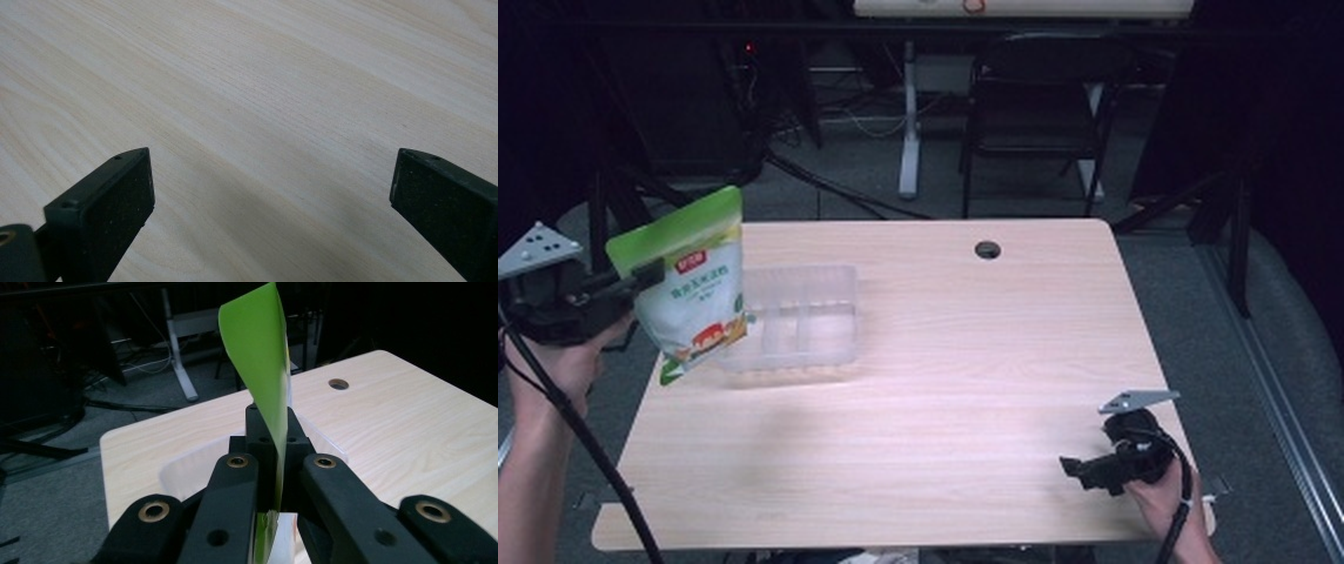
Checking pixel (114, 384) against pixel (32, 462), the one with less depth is pixel (32, 462).
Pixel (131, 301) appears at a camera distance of 179 cm.
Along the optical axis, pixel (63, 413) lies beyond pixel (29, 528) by 38 cm.
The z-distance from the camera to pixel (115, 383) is 176 cm.
